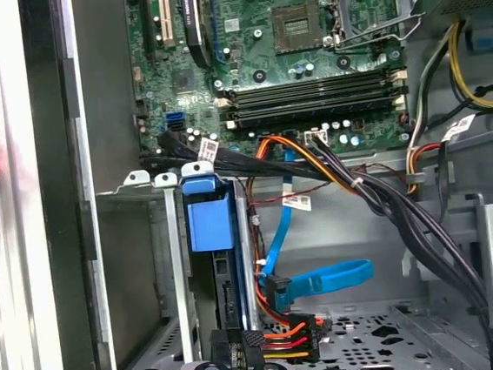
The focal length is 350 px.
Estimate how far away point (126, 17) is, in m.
0.336
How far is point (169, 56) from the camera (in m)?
0.330
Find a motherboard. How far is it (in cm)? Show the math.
Location: (230, 71)
Endpoints: (133, 77), (405, 75)
Span in the image = sqrt((405 - 133)**2 + (77 - 75)**2) = 272 px
Physical span ~ 24.3 cm
Distance from the camera = focal length * physical span / span in the image = 350 * 24.3 / 272 = 31.3 cm
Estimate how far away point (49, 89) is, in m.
0.179
